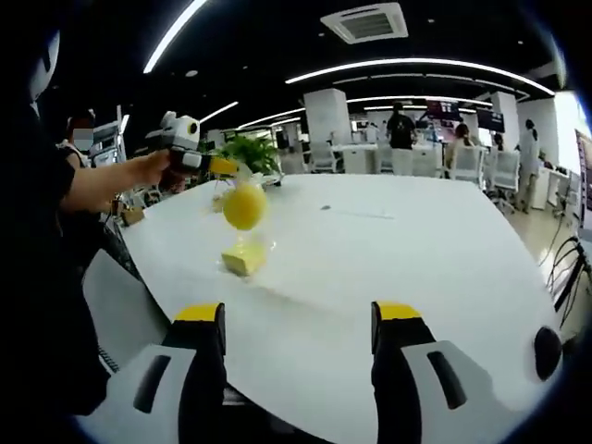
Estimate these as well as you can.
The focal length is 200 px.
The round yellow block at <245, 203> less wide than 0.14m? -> Yes.
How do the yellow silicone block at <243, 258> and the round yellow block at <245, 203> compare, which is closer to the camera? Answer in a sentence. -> It looks like the round yellow block is nearer.
